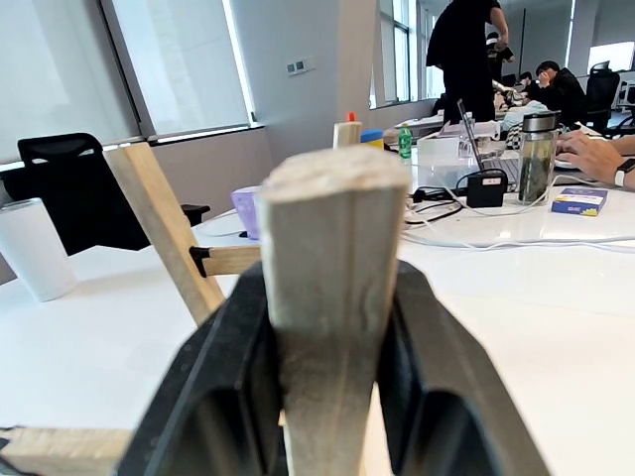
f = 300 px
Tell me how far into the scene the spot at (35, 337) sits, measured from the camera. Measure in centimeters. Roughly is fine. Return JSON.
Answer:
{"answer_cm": 45}
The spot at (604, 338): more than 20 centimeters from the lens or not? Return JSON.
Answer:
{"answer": true}
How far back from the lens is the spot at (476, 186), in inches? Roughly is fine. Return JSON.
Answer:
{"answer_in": 26}
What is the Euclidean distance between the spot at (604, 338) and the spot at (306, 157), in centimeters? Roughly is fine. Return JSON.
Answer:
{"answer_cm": 38}
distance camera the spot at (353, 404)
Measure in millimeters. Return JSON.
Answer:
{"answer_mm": 74}
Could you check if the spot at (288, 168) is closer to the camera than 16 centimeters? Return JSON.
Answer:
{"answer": true}
